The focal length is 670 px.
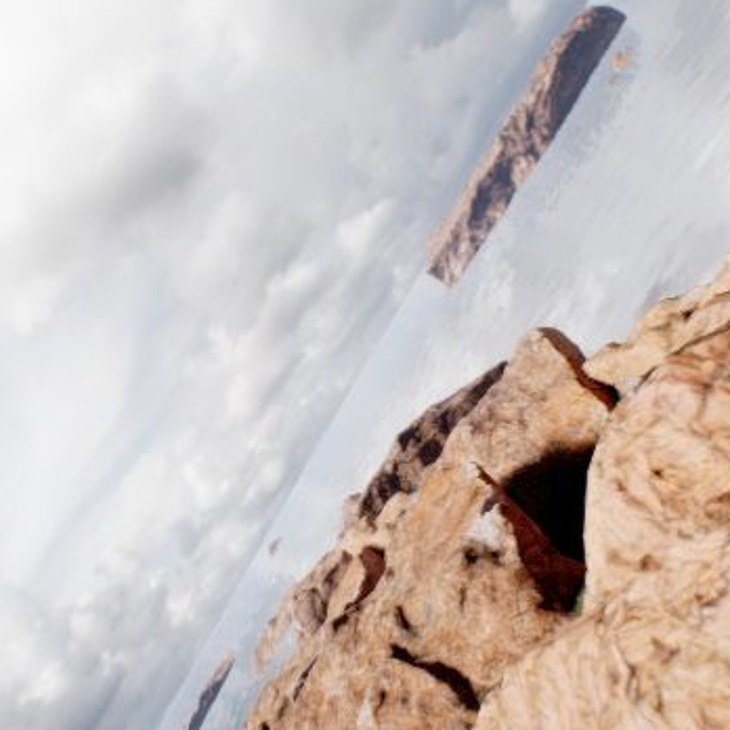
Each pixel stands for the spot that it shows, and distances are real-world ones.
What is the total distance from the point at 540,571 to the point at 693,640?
20.6 metres

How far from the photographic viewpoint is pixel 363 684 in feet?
154

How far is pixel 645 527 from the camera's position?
89.3 ft

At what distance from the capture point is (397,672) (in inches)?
1729

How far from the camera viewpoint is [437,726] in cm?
3742

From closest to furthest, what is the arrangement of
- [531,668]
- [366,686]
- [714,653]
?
[714,653] < [531,668] < [366,686]

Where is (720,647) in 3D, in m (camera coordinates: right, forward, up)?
(9.25, 19.43, -7.58)

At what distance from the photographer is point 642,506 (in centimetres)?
2754

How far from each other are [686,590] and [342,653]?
48.4m

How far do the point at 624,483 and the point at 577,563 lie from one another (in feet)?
46.8

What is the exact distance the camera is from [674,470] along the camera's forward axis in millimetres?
27220

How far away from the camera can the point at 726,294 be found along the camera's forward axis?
42.8 meters

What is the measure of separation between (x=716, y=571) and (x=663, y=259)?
213 ft

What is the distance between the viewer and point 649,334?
59.0 meters

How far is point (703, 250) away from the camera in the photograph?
70828 mm

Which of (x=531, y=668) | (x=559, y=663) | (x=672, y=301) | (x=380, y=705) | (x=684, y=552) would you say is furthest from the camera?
(x=672, y=301)

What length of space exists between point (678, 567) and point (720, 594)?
149cm

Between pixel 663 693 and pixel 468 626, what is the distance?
23092 millimetres

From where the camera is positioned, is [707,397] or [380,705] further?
[380,705]

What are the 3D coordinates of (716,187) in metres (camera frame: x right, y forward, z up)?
(35.51, 77.25, 18.17)

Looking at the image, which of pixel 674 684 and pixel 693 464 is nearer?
pixel 674 684

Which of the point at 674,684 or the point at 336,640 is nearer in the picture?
the point at 674,684

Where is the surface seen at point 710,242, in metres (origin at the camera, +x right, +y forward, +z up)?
(32.00, 70.61, 11.47)
